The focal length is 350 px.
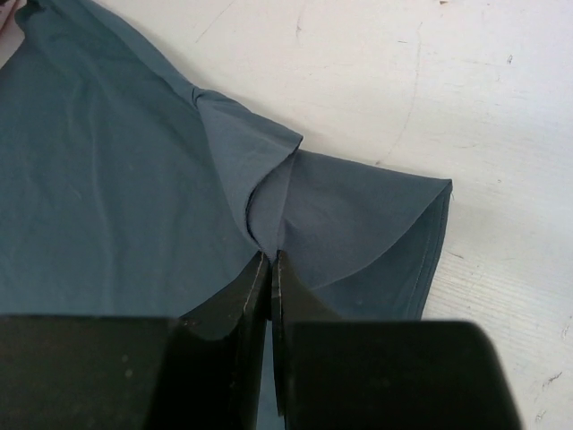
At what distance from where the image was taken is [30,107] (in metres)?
0.444

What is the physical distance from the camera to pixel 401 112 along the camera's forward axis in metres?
0.299

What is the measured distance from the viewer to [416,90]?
29.9 centimetres

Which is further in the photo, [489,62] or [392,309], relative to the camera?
[489,62]

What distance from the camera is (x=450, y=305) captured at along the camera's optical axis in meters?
0.257

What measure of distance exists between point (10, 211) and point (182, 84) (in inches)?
10.68

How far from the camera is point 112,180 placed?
0.382m

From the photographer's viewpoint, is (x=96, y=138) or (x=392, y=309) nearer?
(x=392, y=309)

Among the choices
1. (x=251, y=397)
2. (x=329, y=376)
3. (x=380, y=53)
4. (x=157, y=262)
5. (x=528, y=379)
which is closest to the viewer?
(x=329, y=376)

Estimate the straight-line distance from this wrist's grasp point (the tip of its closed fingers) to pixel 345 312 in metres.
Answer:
0.143

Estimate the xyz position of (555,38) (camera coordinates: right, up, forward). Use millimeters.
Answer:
(211, 143, 273)

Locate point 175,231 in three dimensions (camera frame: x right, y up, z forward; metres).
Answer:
(-0.109, -0.011, 0.344)

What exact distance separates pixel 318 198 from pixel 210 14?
262 millimetres

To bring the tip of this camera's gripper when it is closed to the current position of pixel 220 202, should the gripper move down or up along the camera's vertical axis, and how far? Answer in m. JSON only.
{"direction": "up", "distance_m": 0.034}

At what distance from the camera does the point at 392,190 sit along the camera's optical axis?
0.900 ft

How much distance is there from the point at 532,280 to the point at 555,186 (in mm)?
71

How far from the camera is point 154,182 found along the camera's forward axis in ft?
1.188

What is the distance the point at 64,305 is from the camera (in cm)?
37.0

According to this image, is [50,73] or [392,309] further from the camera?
[50,73]

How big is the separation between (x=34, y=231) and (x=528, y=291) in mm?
496

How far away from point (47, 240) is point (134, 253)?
129 millimetres

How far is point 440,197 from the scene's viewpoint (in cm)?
26.6

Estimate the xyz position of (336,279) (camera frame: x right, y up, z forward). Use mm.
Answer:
(37, -44, 266)

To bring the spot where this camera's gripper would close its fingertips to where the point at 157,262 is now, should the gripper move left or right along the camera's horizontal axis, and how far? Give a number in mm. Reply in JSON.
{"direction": "left", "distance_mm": 121}

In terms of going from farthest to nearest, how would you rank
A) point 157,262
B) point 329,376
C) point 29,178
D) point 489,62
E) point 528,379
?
point 29,178, point 157,262, point 489,62, point 528,379, point 329,376

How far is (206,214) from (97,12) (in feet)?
0.994

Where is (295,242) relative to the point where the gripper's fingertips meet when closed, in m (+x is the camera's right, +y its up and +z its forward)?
(0.013, -0.001, 0.127)
